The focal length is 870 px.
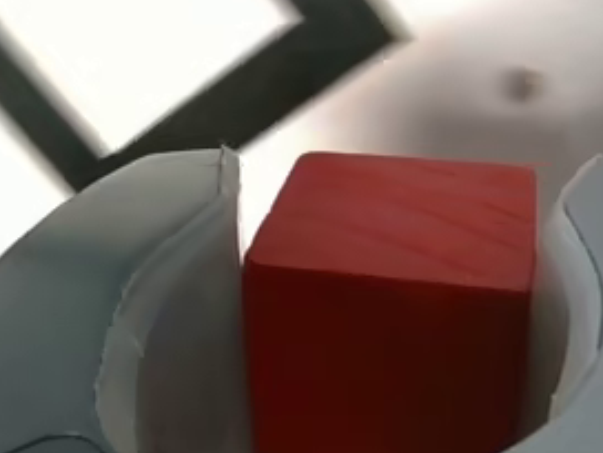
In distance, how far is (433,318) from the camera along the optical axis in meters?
0.11

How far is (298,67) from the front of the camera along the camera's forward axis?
200mm

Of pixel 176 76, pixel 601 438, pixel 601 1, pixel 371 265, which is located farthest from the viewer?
pixel 176 76

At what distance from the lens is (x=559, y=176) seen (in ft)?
0.66

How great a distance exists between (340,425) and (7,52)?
0.14m

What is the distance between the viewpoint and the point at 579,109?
0.19m

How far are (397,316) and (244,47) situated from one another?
10.6cm

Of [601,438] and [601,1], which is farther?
[601,1]

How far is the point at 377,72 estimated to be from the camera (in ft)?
0.65

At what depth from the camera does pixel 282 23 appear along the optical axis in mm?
196

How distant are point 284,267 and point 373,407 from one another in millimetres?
23

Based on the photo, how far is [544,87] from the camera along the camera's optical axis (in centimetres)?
19.2

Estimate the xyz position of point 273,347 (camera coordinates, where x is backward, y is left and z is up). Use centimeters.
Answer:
(-11.8, 0.4, -1.6)

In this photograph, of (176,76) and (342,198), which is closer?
(342,198)

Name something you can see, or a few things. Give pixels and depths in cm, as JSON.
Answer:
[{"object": "red cube", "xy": [393, 314], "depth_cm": 11.2}]

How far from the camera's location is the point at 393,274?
0.364 feet

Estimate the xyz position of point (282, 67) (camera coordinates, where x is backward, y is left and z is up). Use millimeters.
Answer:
(-201, 5, 36)
